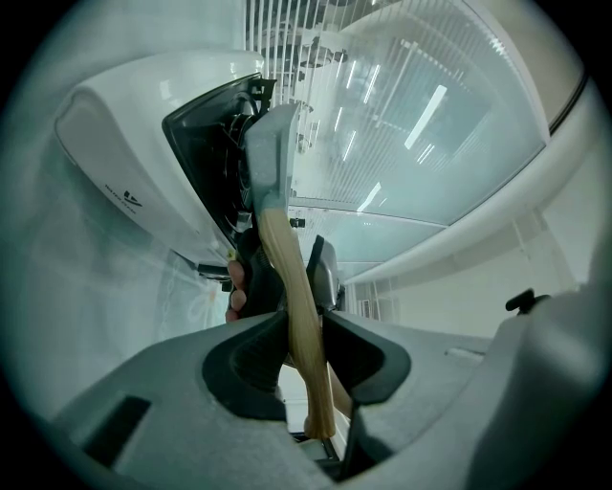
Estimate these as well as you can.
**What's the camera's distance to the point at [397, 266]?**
roughly 2011 millimeters

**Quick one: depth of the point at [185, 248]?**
roughly 118 millimeters

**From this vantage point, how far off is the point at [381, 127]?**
roughly 428 millimeters

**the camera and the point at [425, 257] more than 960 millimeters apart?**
yes

